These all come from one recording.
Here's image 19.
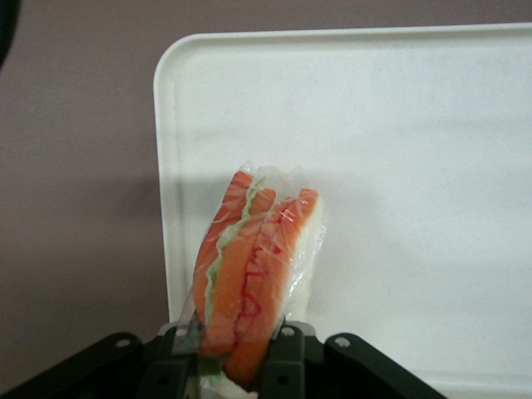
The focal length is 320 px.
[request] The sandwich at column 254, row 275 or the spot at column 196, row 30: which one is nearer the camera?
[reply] the sandwich at column 254, row 275
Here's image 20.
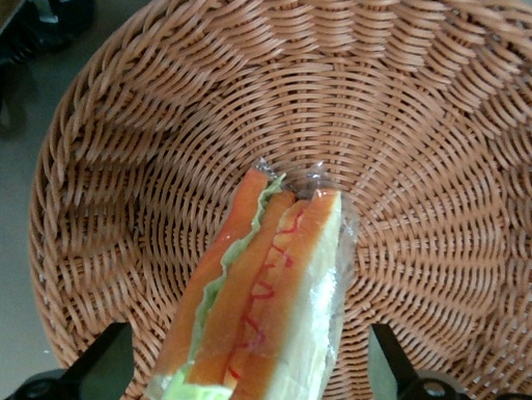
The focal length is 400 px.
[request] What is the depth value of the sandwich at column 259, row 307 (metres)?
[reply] around 0.146m
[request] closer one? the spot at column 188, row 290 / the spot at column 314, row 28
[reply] the spot at column 188, row 290
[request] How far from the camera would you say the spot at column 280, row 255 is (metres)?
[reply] around 0.166m
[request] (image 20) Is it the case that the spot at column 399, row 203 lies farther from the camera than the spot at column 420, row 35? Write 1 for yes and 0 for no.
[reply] 1
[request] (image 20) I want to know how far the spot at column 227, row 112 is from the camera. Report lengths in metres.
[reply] around 0.222m
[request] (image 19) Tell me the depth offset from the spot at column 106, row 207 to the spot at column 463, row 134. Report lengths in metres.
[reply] around -0.035m
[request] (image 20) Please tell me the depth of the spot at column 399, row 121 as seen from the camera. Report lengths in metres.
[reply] around 0.211m
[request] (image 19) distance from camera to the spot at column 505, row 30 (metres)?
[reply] around 0.203m
